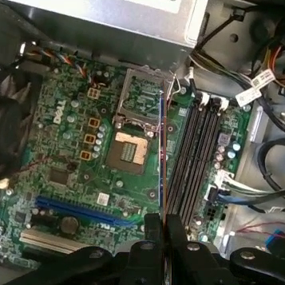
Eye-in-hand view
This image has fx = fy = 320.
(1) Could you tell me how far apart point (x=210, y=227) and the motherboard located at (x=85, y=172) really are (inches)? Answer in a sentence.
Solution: The 3D distance between point (x=210, y=227) and the motherboard located at (x=85, y=172) comes to 6.0 inches.
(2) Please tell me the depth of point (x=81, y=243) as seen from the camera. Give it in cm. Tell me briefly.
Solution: The distance from the camera to point (x=81, y=243) is 35.8 centimeters.
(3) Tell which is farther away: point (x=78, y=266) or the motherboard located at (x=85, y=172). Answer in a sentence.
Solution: Between point (x=78, y=266) and the motherboard located at (x=85, y=172), the greater distance from the camera belongs to the motherboard located at (x=85, y=172).
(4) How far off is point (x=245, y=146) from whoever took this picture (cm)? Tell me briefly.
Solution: The depth of point (x=245, y=146) is 35.4 centimeters.
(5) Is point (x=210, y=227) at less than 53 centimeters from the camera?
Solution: Yes.
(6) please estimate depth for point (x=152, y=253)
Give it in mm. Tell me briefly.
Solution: The depth of point (x=152, y=253) is 112 millimeters.
